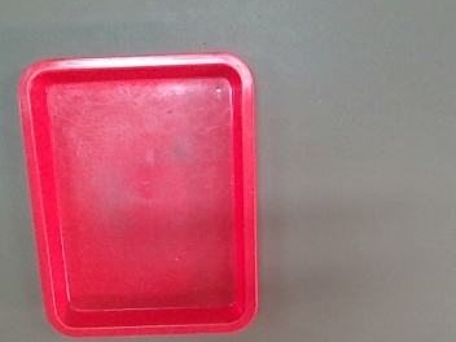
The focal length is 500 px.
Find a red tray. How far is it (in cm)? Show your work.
Position in the image: (139, 141)
Endpoints: (135, 57), (144, 333)
Size in the image = √((144 - 135)² + (333 - 57)²) = 276 px
Physical size ≈ 32.7 cm
Distance from the camera = focal length × physical size / size in the image = 500 × 32.7 / 276 = 59.2 cm
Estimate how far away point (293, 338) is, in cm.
66.2
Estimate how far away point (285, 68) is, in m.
0.577
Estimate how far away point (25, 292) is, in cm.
64.9
